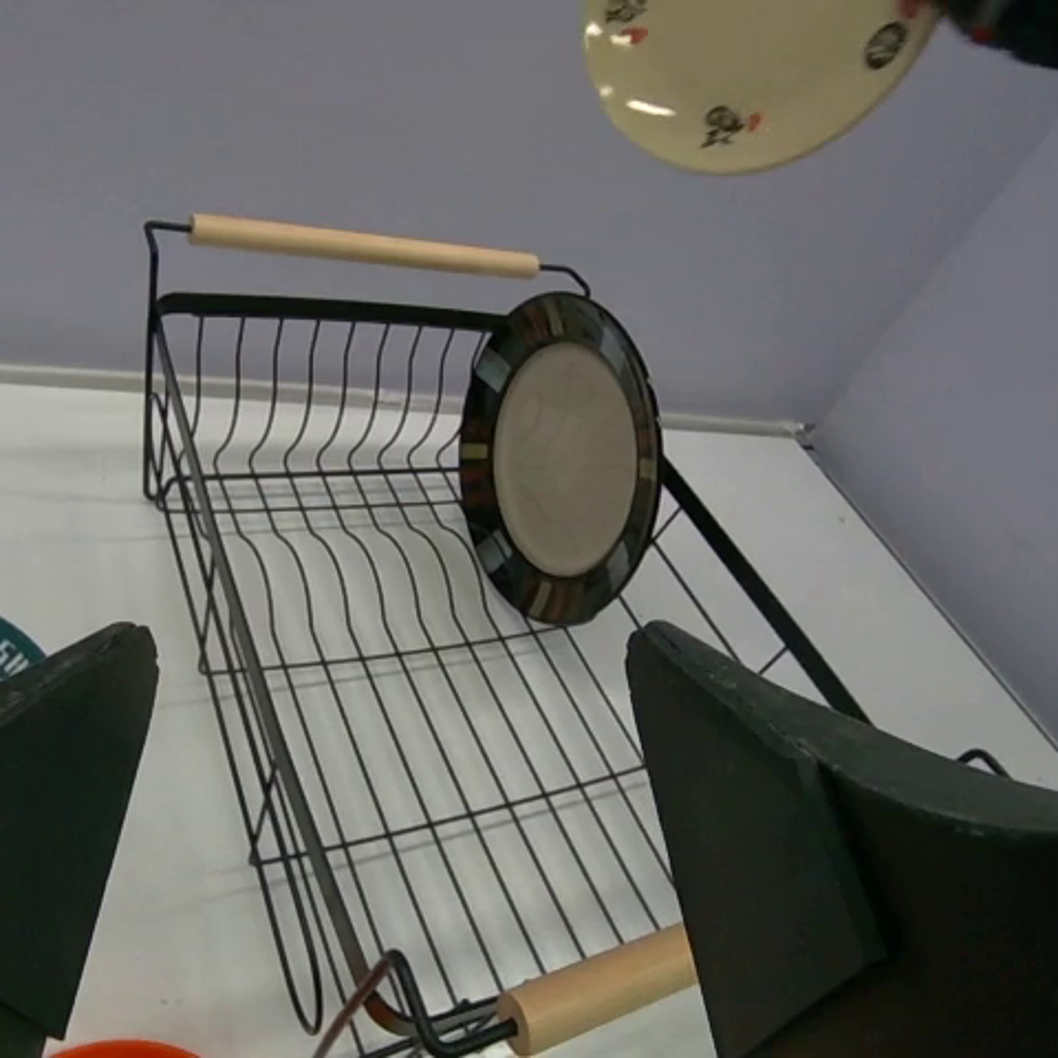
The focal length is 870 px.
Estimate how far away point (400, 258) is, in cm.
56.6
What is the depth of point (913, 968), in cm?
6.5
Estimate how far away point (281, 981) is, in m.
0.413
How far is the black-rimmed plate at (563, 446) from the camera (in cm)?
57.7
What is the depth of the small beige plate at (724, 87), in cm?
35.4
